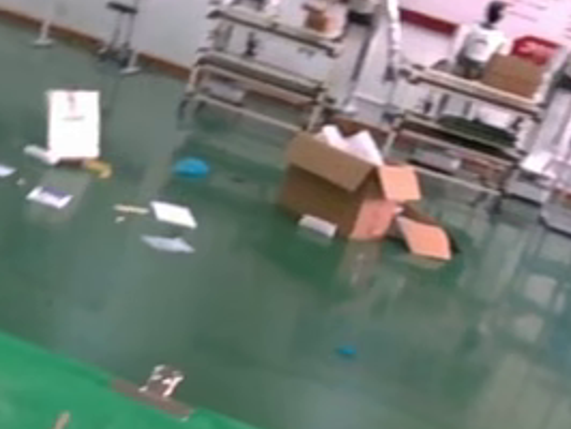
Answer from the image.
What depth would a depth sensor at the camera report for point [462, 247]? -> ~5.2 m.
is the camera less than 3.7 m away from point [116, 9] -> No.
I want to know how far point [357, 297] is from the camera. -> ~3.9 m.
How far do you reckon point [520, 363] is from point [400, 84]? -> ~3.4 m.
Estimate depth: point [533, 112]. -> ~6.6 m.
is point [359, 370] nearer to camera compared to point [400, 84] -> Yes.
What's the depth to point [520, 363]? -> ~3.8 m.
If I drew a straight line from point [462, 247] to point [357, 297], how long would it be? -> ~1.5 m.
